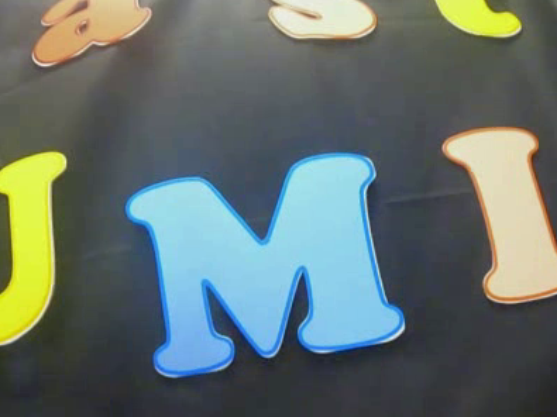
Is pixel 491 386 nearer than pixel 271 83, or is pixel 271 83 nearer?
pixel 491 386

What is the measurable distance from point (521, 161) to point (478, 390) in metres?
0.380

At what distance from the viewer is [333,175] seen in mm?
594

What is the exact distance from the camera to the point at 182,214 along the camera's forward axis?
0.579m

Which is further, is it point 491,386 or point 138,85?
point 138,85

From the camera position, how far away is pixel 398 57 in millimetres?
663

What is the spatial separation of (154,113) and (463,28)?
0.542m

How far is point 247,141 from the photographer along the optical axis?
61.2 centimetres

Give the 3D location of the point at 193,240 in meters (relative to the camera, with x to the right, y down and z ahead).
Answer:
(-0.108, 0.044, 0.569)

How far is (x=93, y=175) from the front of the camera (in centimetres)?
59.9

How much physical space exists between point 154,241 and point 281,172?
195 millimetres

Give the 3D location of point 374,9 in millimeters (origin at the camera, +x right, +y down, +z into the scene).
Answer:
(166, -408, 706)

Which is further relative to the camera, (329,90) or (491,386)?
(329,90)

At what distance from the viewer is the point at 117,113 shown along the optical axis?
0.628 meters

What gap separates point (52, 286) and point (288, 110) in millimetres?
426

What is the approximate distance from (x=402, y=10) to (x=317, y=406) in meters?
0.738

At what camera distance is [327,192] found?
0.588 m

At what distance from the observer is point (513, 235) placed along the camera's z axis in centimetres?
57.0

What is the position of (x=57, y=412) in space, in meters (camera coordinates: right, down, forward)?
(-0.314, 0.307, 0.513)

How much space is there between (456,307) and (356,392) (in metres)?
0.184

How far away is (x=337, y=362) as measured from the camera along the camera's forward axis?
531 millimetres
